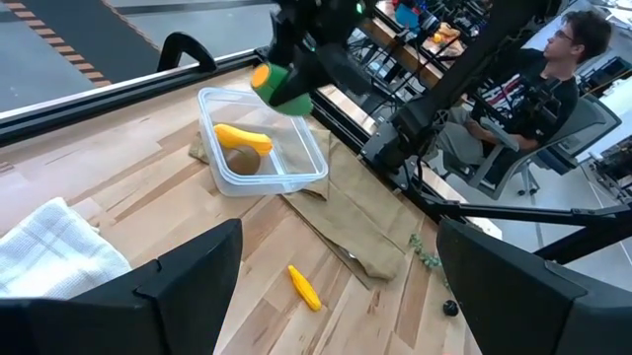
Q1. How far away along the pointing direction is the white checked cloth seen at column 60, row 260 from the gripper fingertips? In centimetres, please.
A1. 12.6 centimetres

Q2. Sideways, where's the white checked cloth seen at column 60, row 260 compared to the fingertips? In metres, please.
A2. 0.223 metres to the left

